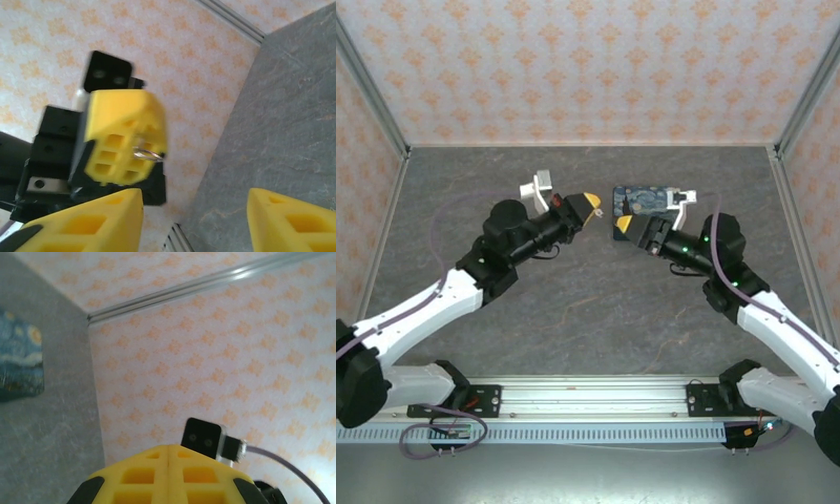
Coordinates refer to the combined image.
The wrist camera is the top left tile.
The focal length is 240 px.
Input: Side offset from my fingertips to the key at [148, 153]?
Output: left 2.8 cm
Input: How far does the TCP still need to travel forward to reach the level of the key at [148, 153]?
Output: 4.8 cm
